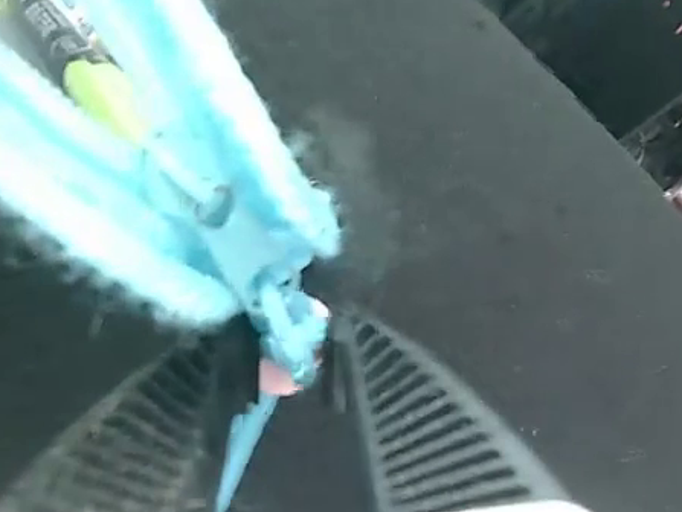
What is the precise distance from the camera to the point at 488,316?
296 mm

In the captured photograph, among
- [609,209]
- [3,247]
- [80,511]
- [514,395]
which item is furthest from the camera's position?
[609,209]

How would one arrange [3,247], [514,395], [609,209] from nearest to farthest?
[3,247] → [514,395] → [609,209]

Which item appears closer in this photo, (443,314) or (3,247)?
(3,247)

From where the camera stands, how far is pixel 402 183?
30.8 cm

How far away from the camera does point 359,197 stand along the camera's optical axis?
0.29m

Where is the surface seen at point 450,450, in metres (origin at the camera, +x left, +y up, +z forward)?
(-0.015, -0.026, 0.097)

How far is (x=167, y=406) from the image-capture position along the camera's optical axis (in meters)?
0.10

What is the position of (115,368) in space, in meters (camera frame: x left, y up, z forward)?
(0.072, -0.036, 0.220)

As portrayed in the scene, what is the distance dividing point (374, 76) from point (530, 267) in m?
0.12

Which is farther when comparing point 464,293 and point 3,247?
point 464,293

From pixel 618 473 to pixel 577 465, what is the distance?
2.1 centimetres

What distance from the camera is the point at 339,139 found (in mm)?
303

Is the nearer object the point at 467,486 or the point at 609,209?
the point at 467,486

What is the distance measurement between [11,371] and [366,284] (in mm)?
131

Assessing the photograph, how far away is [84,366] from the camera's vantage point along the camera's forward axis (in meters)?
0.22

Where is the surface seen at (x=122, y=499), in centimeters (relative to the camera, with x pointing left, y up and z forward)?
(2.7, -3.0, 8.6)

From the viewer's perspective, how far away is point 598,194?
36.3 cm

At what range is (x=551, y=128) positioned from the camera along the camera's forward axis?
0.37m

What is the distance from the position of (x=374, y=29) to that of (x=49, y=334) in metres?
0.22

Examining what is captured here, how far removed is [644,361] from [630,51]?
985mm

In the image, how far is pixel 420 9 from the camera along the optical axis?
0.37 meters

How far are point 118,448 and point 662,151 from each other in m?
1.65
